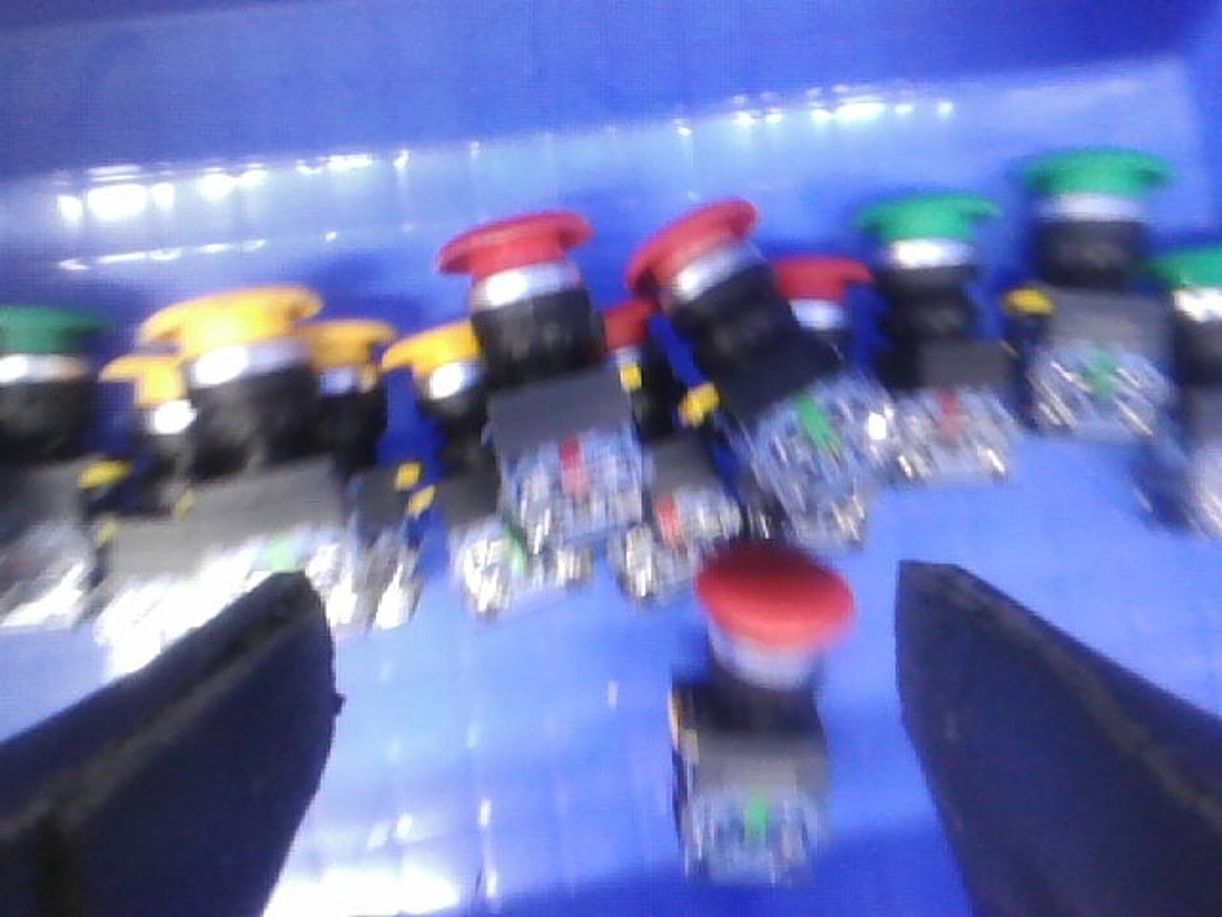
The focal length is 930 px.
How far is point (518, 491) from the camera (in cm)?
21.5
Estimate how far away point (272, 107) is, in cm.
26.9
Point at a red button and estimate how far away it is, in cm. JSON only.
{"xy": [766, 593], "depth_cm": 22.0}
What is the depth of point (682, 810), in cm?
24.0
